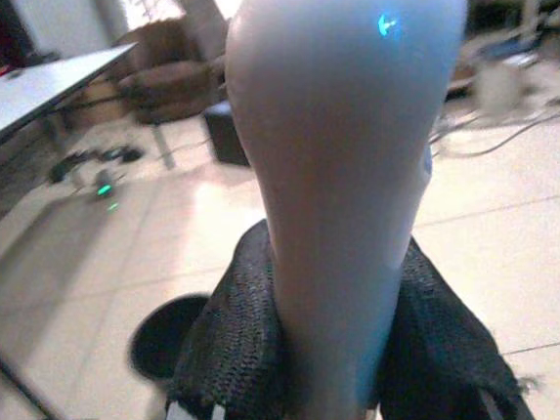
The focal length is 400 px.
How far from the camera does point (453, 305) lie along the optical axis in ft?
0.21

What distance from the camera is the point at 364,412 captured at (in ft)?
0.23

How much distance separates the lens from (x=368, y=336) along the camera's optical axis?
0.198 ft

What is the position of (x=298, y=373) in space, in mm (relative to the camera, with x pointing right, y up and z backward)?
(3, -27, -65)

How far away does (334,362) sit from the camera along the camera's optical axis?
0.06 m

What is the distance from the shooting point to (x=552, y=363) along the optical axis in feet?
2.79

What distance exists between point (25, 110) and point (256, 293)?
3.710ft

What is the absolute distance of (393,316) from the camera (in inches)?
2.51

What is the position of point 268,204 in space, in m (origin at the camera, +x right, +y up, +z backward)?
(-0.002, 0.001, -0.057)

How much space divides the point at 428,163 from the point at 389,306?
0.02 m

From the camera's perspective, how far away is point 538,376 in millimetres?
834

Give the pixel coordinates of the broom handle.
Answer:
(342, 173)

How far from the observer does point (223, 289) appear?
66 millimetres

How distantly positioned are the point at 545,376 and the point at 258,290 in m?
1.01

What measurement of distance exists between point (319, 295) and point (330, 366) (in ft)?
0.04
